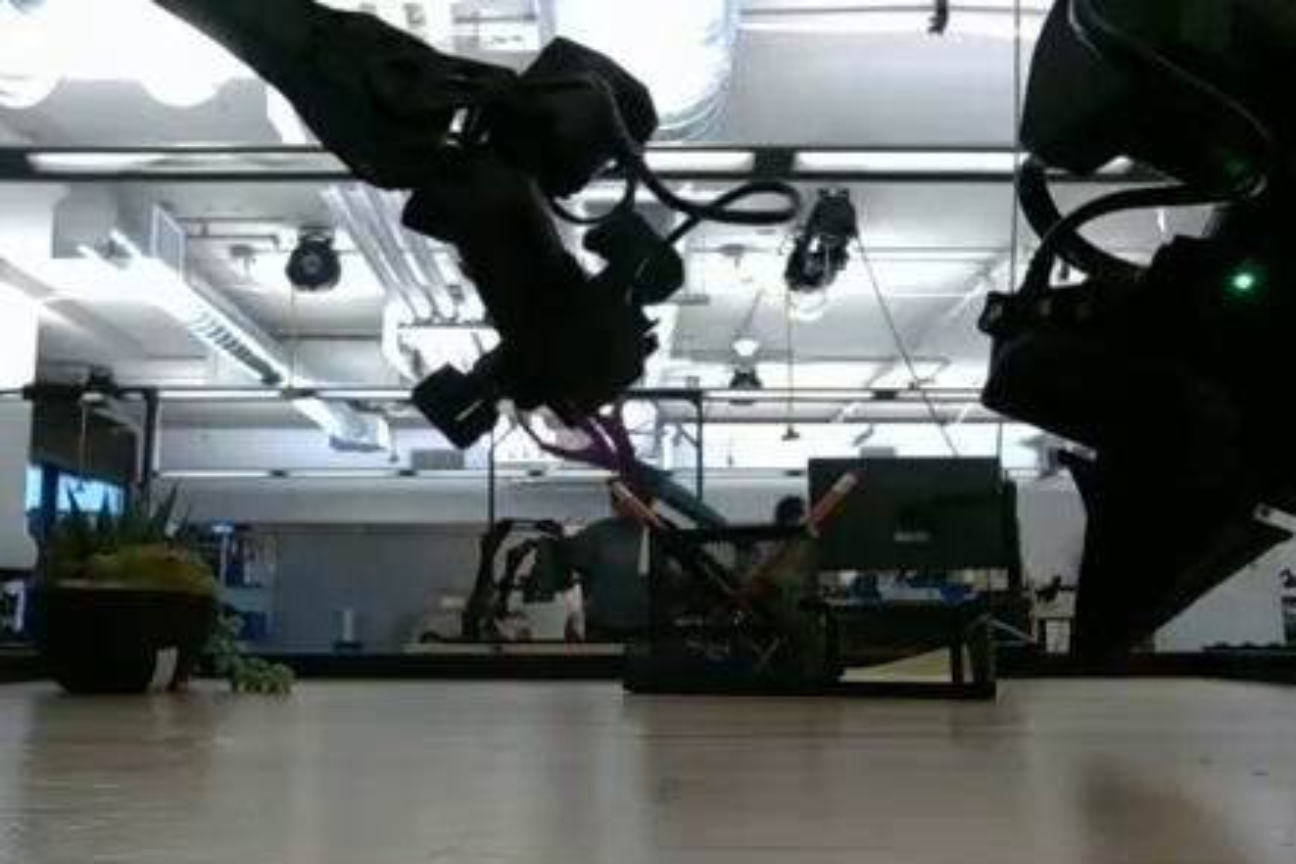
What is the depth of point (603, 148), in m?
0.538
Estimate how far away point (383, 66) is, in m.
0.471
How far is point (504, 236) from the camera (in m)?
0.507
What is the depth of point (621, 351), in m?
0.540
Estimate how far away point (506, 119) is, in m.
0.523
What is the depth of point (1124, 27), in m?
0.255
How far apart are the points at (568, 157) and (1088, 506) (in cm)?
33.0
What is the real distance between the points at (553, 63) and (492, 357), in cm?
16.8
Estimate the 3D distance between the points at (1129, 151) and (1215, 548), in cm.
12.3
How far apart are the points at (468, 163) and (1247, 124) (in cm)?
34.6
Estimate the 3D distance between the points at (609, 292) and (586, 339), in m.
0.034
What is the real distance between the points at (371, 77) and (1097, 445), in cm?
38.1
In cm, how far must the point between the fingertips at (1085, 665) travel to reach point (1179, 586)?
4.8
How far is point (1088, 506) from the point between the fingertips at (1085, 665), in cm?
6.0
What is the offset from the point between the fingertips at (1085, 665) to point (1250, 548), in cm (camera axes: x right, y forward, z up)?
3.9, -3.0, 4.3
